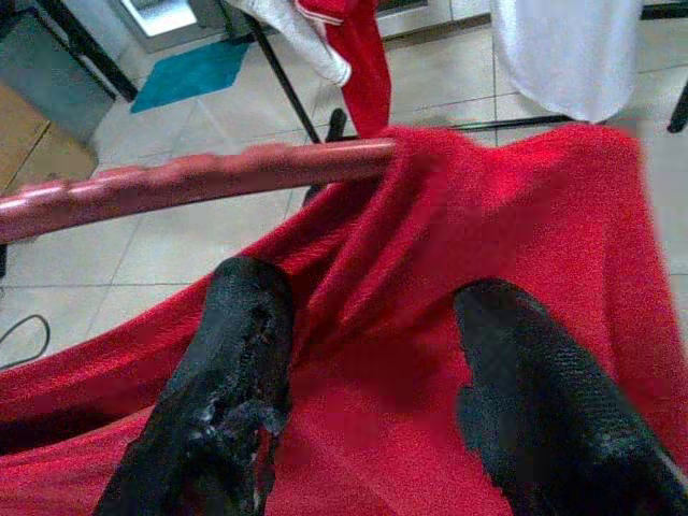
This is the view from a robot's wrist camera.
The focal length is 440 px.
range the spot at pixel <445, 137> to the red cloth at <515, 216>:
2.4 centimeters
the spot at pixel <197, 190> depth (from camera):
8.0 centimeters
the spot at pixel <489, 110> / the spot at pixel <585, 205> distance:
102.0 centimeters
